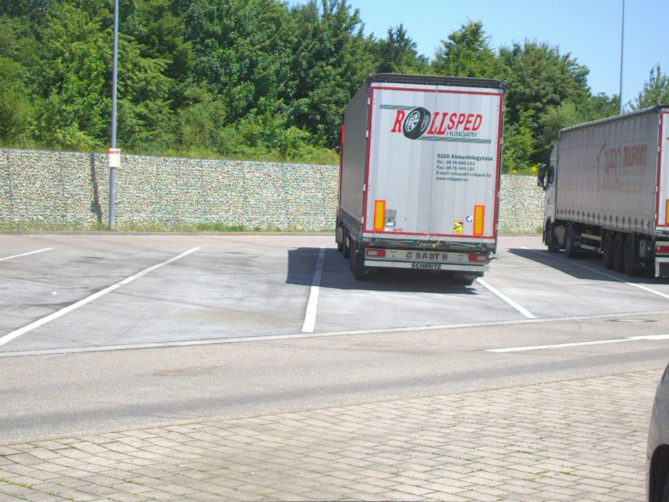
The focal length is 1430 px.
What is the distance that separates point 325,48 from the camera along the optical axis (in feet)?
197

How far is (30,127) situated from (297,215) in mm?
10921

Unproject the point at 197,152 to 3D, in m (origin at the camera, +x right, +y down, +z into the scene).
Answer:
(-5.09, -3.64, 53.28)

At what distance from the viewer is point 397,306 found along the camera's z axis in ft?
77.0

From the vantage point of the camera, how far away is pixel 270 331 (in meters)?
18.9

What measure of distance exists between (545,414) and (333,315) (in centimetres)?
1153

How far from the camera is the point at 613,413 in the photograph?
10479mm

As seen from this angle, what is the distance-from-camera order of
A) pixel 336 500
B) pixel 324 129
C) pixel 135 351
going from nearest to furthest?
pixel 336 500, pixel 135 351, pixel 324 129

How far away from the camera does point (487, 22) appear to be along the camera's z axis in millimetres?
69605

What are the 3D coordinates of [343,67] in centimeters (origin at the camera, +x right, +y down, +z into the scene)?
(37, -762, 5974)

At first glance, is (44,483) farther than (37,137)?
No

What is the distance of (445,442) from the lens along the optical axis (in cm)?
897

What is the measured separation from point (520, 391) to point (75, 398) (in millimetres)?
3589

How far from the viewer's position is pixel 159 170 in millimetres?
50124

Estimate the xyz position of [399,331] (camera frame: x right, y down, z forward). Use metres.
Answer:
(0.89, 1.10, 19.78)

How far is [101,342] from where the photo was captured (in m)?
17.1

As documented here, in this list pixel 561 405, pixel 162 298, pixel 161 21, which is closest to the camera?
pixel 561 405

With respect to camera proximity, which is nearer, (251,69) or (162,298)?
(162,298)

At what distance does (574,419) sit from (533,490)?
2.50 metres

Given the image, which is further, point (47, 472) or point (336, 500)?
point (47, 472)

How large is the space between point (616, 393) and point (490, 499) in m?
4.48

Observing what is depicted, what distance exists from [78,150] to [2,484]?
136 ft

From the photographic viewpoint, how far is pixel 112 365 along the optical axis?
14.5 metres
